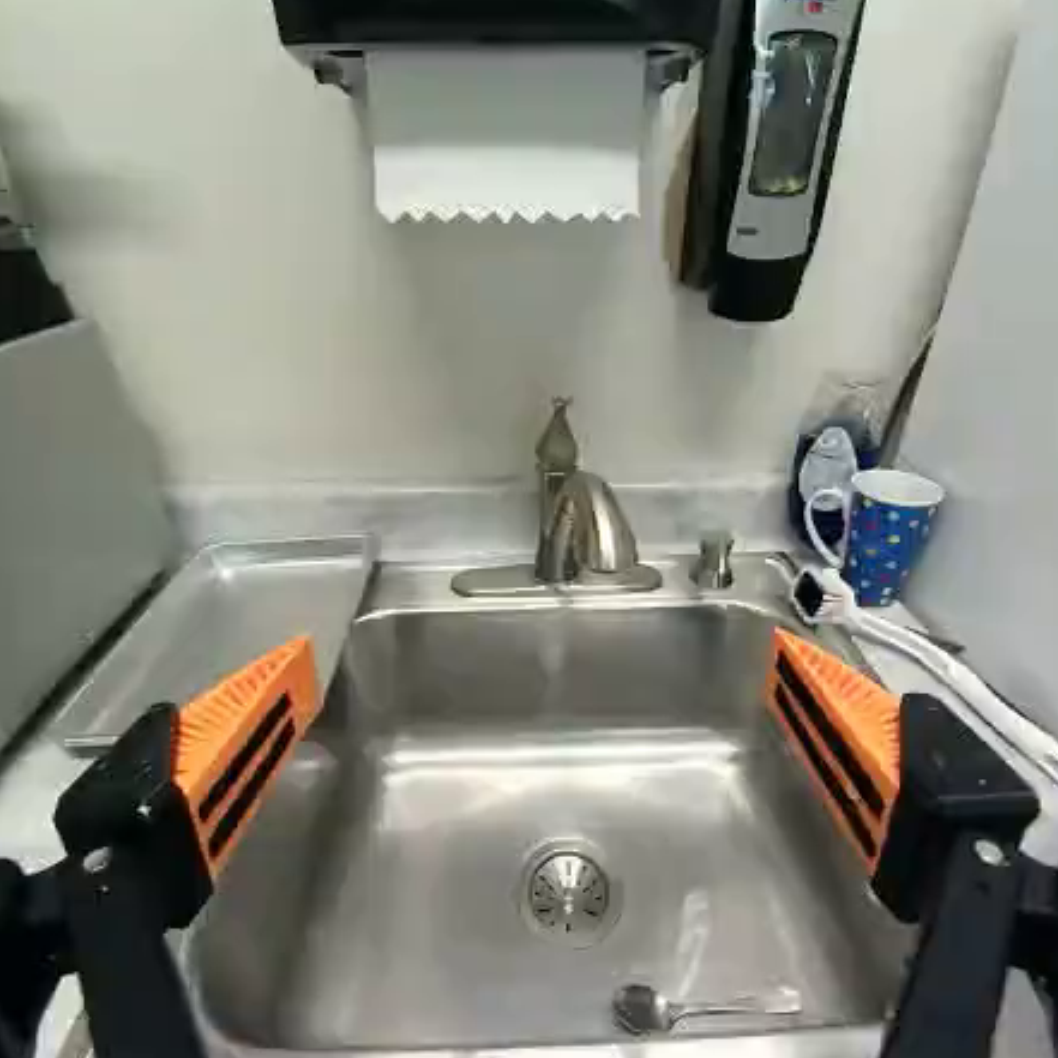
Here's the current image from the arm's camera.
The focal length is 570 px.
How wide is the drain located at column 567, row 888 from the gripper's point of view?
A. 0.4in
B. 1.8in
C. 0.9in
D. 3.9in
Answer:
D.
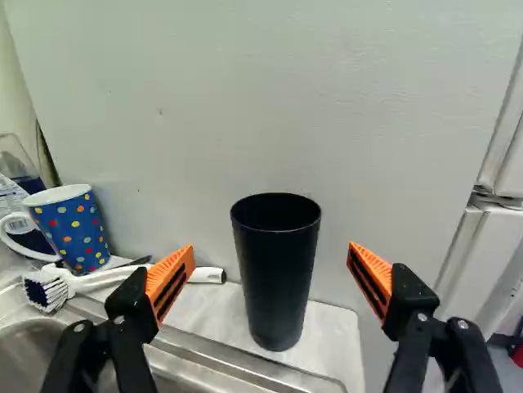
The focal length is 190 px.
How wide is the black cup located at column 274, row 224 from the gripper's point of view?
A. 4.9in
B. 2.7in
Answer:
B.
